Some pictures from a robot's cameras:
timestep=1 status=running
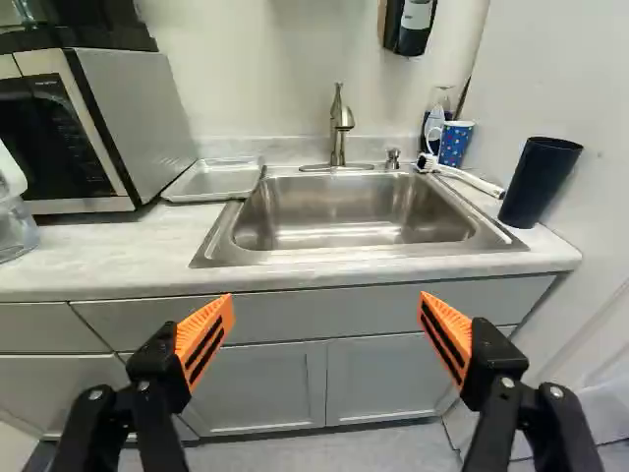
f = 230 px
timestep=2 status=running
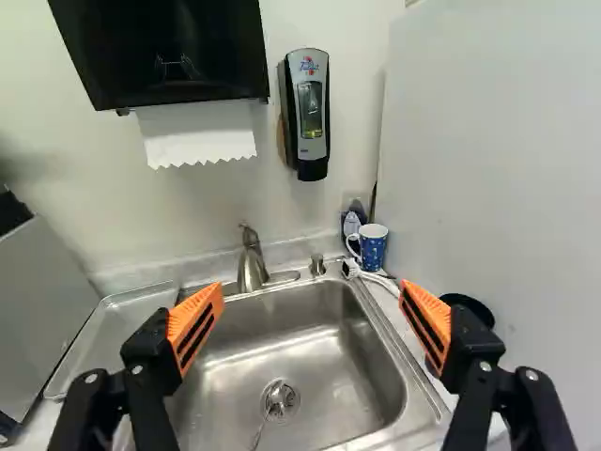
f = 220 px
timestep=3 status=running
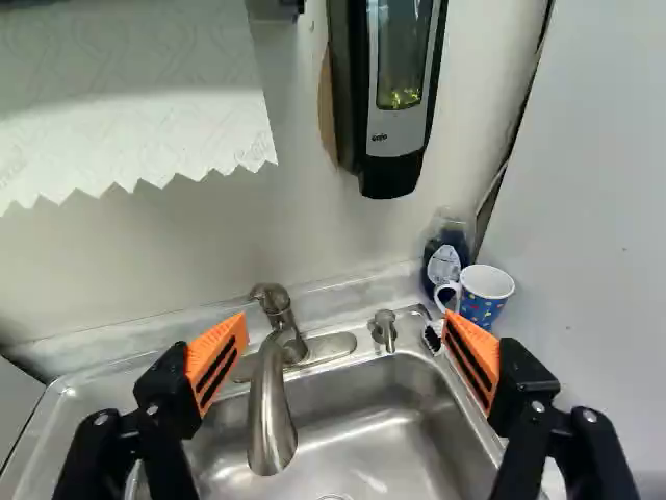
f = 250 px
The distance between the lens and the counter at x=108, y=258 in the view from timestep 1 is 42.5 cm.
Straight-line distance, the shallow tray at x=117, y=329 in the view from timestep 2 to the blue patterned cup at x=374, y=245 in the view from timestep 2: 75.8 cm.
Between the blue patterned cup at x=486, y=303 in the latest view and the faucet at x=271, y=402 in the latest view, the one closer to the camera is the faucet.
